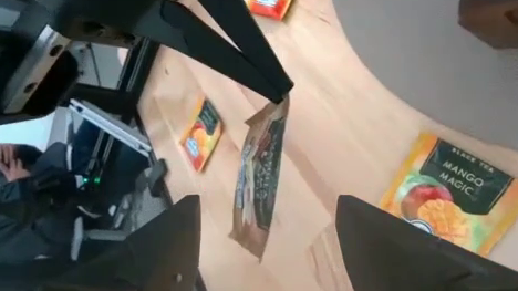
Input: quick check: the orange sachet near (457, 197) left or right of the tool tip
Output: right
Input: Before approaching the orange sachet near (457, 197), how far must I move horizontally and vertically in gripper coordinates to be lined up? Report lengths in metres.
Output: right 0.115 and down 0.042
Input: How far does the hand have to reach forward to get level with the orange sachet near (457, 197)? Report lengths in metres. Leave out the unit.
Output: 0.086
